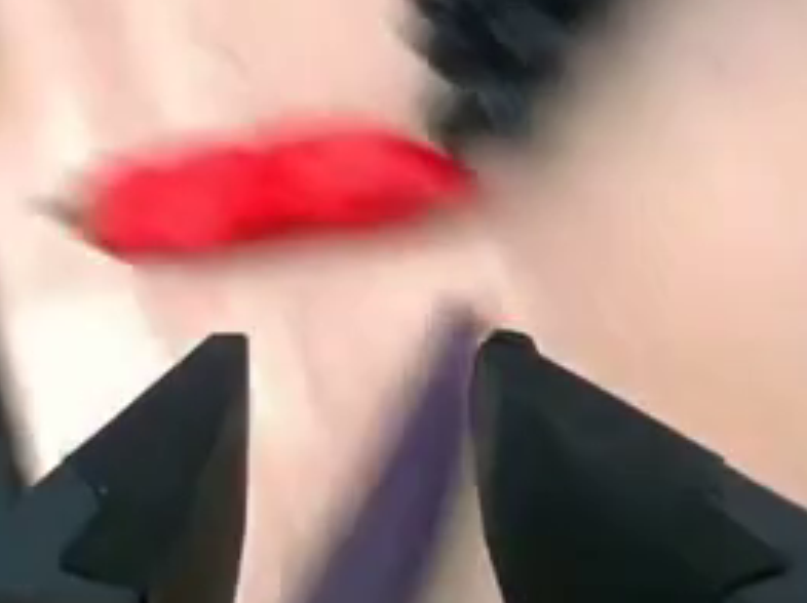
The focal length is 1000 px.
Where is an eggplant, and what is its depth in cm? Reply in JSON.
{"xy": [371, 543], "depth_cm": 27.1}
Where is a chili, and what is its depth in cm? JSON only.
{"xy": [266, 189], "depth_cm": 28.6}
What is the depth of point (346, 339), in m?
0.300
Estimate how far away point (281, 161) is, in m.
0.285
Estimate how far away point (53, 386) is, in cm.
35.5
